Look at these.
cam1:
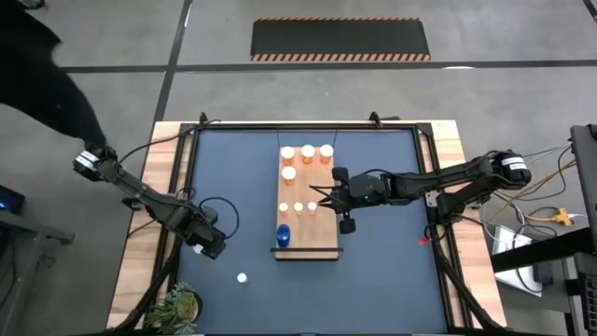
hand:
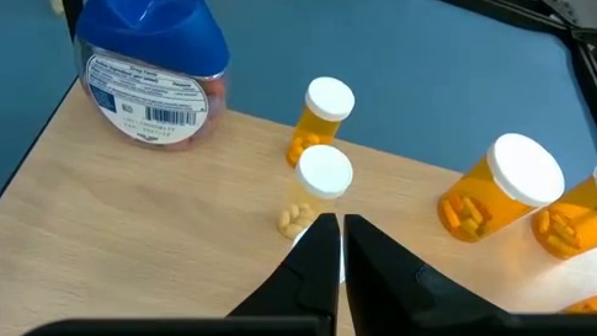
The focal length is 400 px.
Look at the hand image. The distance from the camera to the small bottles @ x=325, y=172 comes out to 19 cm.
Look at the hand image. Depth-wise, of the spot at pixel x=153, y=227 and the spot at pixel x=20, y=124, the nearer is the spot at pixel x=153, y=227.
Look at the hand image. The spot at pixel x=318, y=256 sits 8 cm from the camera.
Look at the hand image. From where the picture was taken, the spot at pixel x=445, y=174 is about 29 cm away.
